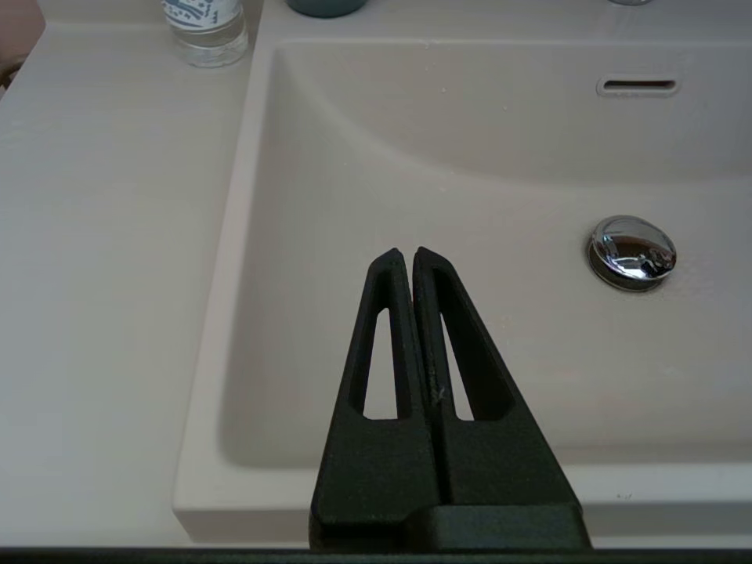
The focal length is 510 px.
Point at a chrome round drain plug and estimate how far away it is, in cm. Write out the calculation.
Location: (629, 249)
Edge pixels: (594, 229), (665, 277)
Size in pixels = sqrt((665 - 594)^2 + (277 - 229)^2) = 86 px
Actual size ≈ 6.9 cm
Distance = focal length * actual size / size in pixels = 510 * 6.9 / 86 = 40.9 cm
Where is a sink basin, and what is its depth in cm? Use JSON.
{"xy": [461, 139], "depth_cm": 45.4}
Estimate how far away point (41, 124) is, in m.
0.444
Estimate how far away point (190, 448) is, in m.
0.218
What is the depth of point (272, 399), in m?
0.284
